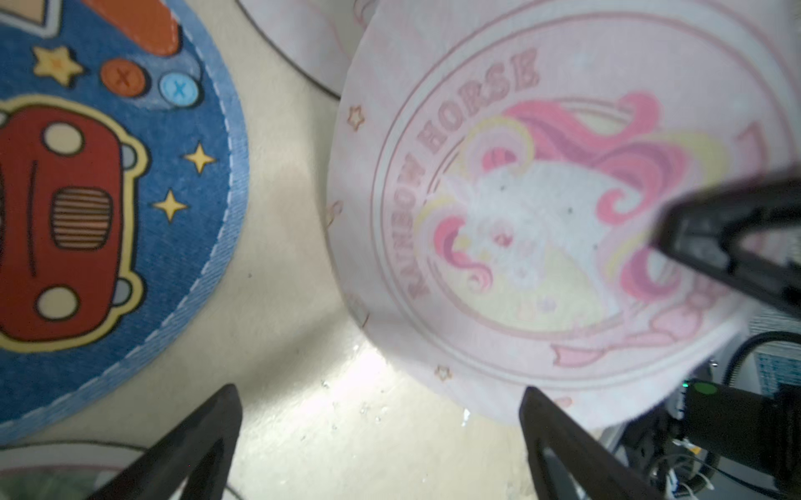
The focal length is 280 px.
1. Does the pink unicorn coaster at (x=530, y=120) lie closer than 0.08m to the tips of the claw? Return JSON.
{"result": false}
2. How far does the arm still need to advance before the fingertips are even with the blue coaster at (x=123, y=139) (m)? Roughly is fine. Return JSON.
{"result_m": 0.04}
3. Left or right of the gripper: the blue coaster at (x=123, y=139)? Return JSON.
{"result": "left"}
